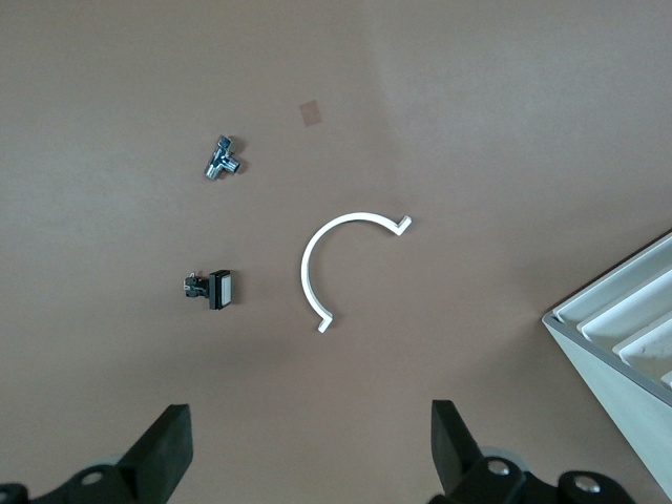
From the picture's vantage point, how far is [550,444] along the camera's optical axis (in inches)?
23.80

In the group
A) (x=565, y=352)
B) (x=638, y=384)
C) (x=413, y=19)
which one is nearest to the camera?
(x=638, y=384)

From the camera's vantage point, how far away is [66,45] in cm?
53.0

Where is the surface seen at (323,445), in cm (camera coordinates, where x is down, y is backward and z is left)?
(28.6, -61.3, 2.3)

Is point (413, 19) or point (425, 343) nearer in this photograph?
point (413, 19)

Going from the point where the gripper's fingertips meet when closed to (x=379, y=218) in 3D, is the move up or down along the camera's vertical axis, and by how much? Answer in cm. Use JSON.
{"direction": "up", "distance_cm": 11.2}

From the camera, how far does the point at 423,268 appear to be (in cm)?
56.6

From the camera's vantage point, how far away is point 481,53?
52.0cm

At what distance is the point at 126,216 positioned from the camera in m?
0.565

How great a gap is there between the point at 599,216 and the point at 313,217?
38.9cm

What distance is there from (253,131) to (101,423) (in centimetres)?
49.6

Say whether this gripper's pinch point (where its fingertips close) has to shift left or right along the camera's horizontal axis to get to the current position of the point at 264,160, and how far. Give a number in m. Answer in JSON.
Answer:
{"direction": "left", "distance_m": 0.091}

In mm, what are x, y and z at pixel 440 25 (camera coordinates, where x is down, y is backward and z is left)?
(-295, -516, -129)

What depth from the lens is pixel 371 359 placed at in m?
0.590

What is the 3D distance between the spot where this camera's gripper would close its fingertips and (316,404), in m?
0.466

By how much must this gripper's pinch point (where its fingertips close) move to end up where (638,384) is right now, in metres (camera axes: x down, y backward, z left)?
(0.057, -0.211, -0.289)

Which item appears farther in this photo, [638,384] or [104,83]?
[104,83]

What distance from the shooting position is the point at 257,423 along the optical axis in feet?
2.001

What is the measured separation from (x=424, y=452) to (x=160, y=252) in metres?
0.488

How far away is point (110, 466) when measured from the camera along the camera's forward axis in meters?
0.110

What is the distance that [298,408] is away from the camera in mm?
605

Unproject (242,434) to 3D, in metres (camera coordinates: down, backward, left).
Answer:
(0.269, -0.613, 0.147)

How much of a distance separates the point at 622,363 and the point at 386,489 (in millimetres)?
392

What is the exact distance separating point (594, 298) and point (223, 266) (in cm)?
51.3

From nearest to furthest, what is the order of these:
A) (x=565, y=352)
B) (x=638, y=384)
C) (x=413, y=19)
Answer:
(x=638, y=384) < (x=413, y=19) < (x=565, y=352)

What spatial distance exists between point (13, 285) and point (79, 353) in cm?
13.5
